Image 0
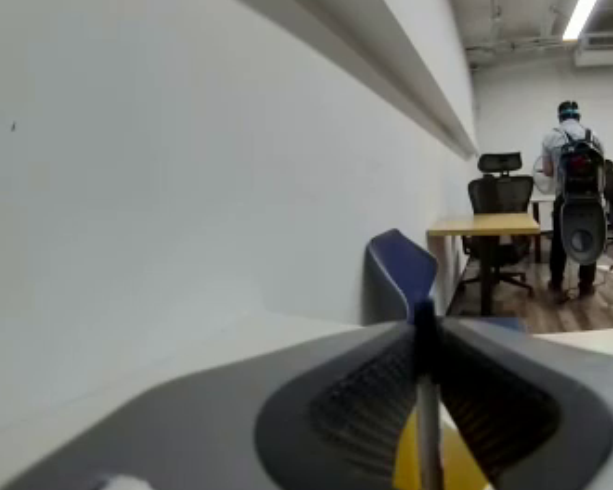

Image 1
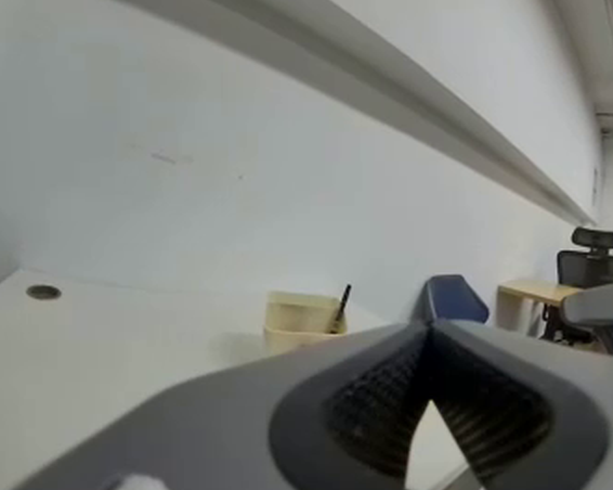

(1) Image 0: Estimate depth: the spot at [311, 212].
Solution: 65.1 cm
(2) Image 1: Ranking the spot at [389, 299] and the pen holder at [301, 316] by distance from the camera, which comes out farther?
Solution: the spot at [389, 299]
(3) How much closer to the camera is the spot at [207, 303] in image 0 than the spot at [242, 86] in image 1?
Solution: 18.3 cm
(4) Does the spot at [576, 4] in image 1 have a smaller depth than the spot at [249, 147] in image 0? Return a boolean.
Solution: false
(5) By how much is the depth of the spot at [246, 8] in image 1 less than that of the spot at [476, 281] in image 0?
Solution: 155.8 cm
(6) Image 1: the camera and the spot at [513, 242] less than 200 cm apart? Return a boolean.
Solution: true
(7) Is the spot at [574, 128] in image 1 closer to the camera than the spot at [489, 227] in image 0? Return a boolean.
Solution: false
